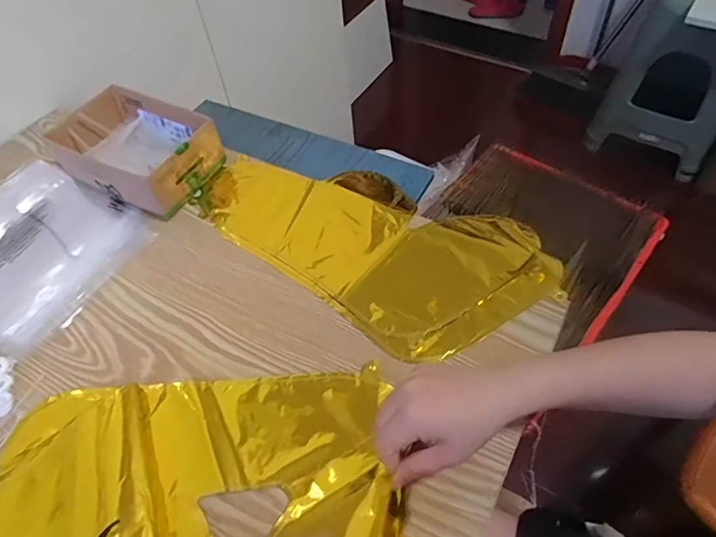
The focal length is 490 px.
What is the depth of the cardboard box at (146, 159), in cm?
62.8
